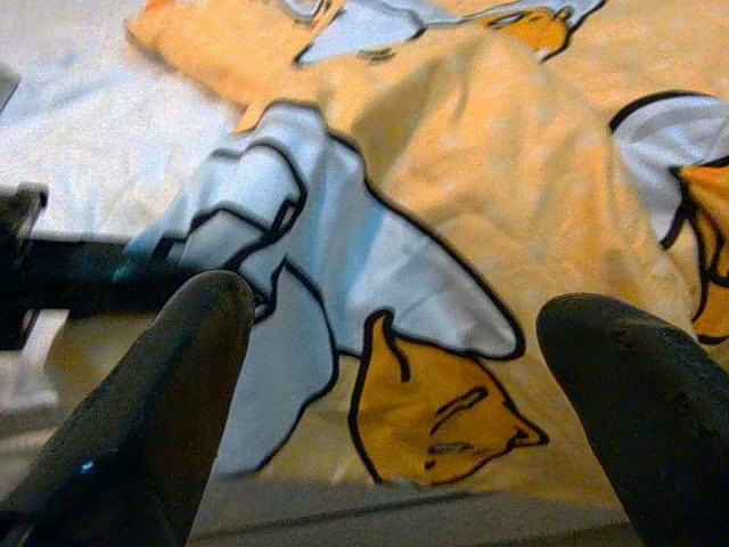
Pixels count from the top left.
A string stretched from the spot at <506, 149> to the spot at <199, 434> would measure 23.3 centimeters.
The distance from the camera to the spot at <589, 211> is 24.6 centimeters.
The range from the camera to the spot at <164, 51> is 46.1 centimeters.
